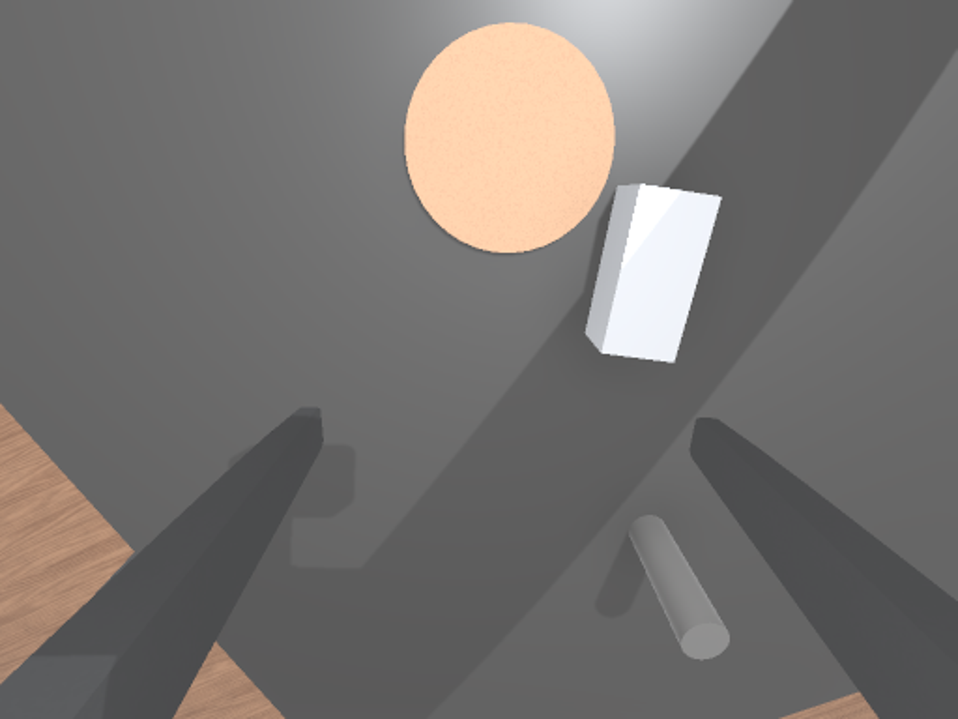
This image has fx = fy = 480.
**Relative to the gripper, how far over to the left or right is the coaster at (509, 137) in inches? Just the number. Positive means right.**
0.3

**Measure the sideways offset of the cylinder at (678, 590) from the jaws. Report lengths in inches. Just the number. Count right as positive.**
3.8

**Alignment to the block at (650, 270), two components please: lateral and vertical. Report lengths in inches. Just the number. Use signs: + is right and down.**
(2.8, -1.0)

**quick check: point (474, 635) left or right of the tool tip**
left

